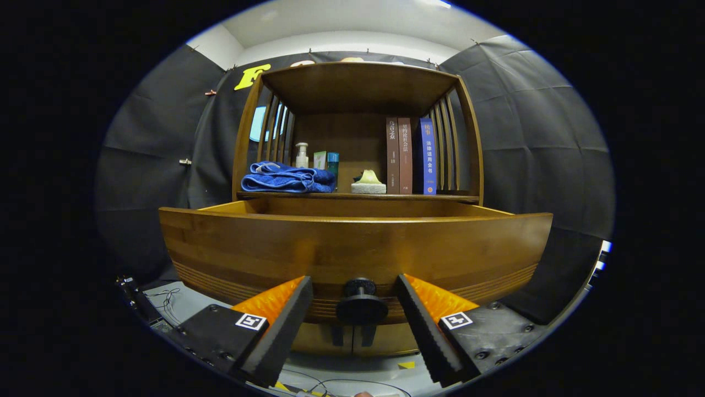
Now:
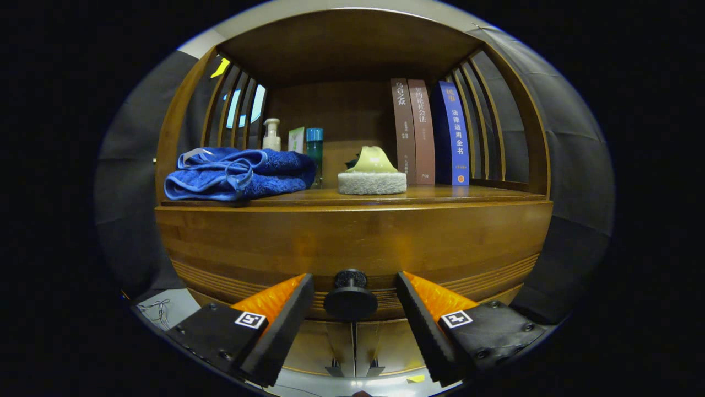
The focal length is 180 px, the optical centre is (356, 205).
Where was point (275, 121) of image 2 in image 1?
[305, 145]
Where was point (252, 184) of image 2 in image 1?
[312, 186]
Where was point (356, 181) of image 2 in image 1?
[360, 187]
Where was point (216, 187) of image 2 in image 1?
[289, 186]
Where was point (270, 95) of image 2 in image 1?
[297, 120]
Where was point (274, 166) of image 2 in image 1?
[318, 178]
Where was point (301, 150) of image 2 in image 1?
[323, 167]
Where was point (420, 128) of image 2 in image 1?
[403, 155]
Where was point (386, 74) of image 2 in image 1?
[384, 109]
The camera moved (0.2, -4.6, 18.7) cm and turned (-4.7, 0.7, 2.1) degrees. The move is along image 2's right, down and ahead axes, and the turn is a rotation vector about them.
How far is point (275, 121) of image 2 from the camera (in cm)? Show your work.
Match in image 1: (305, 145)
Lens distortion: too large to triangulate
Depth by eye ≈ 34.4 cm
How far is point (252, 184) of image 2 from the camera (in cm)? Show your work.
Match in image 1: (312, 186)
Lens distortion: too large to triangulate
Depth by eye ≈ 14.0 cm
